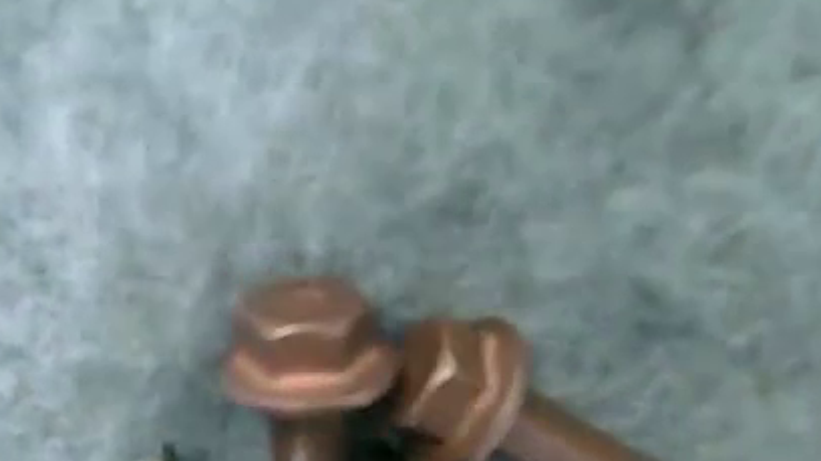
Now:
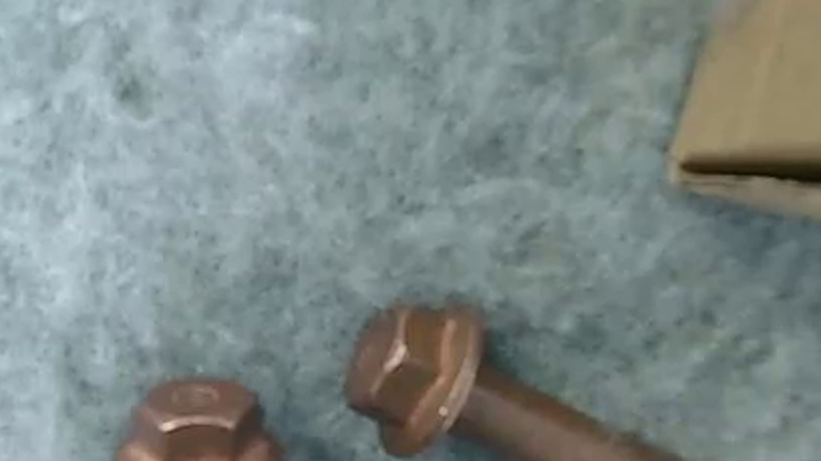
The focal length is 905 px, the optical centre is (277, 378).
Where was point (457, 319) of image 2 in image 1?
moved
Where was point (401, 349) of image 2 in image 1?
moved
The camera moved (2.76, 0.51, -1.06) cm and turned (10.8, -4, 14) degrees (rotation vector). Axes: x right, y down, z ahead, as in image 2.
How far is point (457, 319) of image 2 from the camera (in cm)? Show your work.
In image 1: it moved, so can't triangulate
Depth by eye ≈ 11.6 cm
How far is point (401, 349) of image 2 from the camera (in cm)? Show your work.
In image 1: it moved, so can't triangulate
Depth by eye ≈ 11.3 cm
